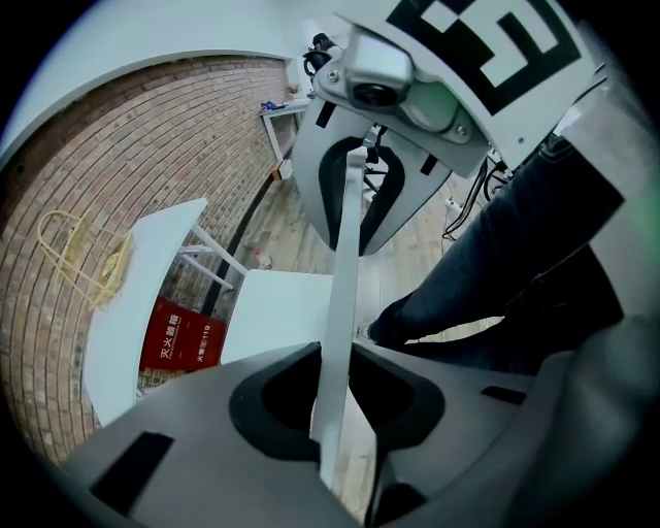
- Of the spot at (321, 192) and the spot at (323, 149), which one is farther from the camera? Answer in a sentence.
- My answer is the spot at (321, 192).
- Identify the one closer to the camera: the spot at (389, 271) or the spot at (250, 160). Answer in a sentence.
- It's the spot at (389, 271).
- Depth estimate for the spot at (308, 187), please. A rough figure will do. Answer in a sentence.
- It's roughly 11 centimetres from the lens.
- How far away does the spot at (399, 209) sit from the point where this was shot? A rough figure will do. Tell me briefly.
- 10 centimetres from the camera.
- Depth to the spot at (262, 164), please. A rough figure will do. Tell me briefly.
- Roughly 144 centimetres.
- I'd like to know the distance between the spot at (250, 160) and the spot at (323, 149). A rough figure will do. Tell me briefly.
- Somewhere around 170 centimetres.
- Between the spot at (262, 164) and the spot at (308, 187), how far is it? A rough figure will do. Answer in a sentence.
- That's roughly 187 centimetres.
